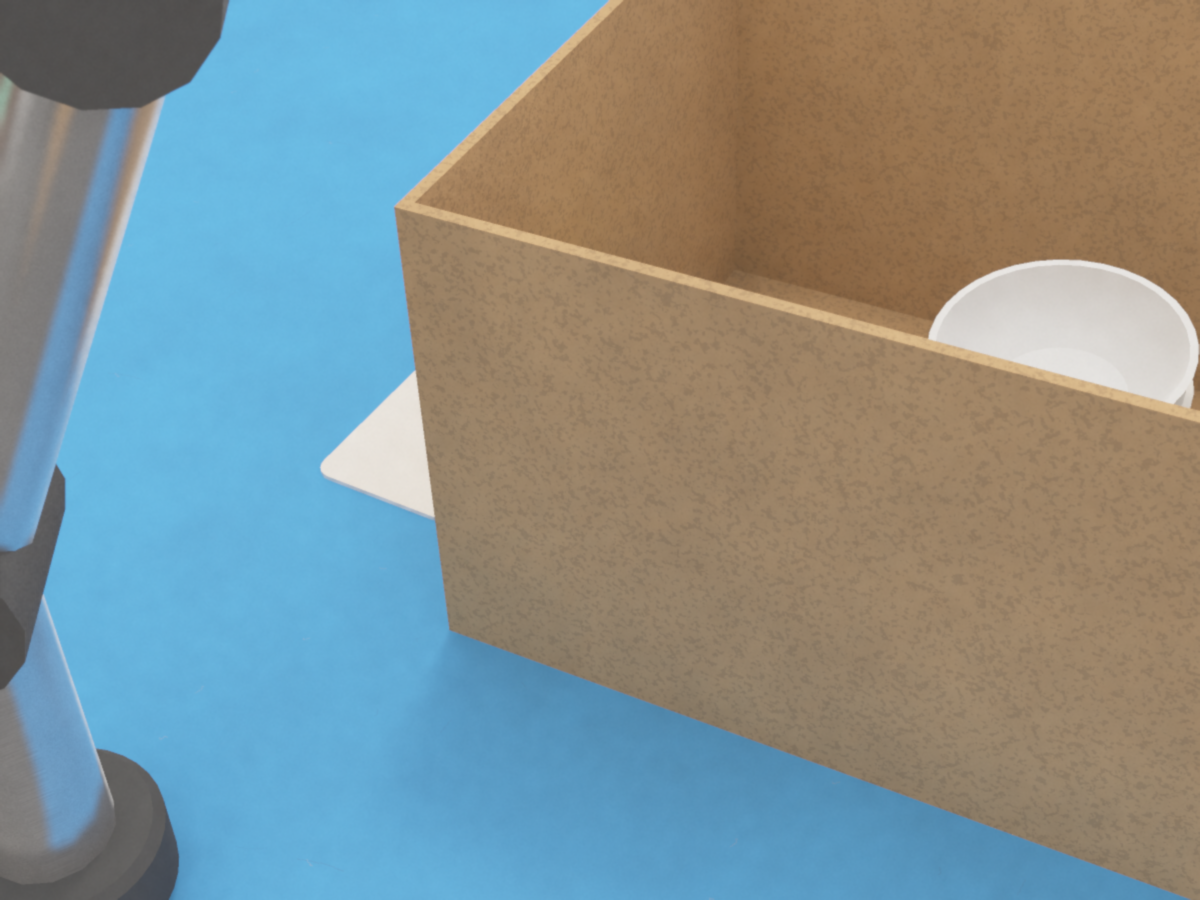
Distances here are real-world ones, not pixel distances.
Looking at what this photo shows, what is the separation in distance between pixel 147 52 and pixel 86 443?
49.8cm

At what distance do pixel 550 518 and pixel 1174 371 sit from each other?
0.811 ft

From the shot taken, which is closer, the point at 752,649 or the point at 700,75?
the point at 752,649

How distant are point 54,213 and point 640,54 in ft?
1.228

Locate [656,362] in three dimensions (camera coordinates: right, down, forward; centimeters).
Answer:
(2.0, -3.1, 63.4)

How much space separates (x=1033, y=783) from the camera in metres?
0.676

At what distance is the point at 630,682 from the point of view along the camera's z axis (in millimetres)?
754

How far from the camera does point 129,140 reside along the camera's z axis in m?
0.467

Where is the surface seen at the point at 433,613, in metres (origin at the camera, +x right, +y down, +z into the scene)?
(-0.074, 0.072, 0.800)

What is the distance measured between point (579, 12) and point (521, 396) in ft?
1.984

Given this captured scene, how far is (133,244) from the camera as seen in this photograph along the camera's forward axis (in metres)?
1.027

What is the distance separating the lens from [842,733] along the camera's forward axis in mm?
710

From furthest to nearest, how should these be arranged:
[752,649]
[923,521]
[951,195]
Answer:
[951,195]
[752,649]
[923,521]

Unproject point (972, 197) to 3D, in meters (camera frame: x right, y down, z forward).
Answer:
(0.182, -0.123, 0.885)

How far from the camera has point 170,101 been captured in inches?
45.14

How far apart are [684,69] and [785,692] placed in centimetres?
30.3

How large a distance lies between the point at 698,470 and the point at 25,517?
236mm

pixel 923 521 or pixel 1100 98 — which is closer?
pixel 923 521

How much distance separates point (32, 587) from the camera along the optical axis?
0.567 metres

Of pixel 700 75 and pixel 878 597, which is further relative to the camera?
pixel 700 75

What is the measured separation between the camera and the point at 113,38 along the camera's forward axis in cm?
42.7

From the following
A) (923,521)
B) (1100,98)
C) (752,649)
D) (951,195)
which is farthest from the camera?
(951,195)

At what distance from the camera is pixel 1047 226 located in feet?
2.871
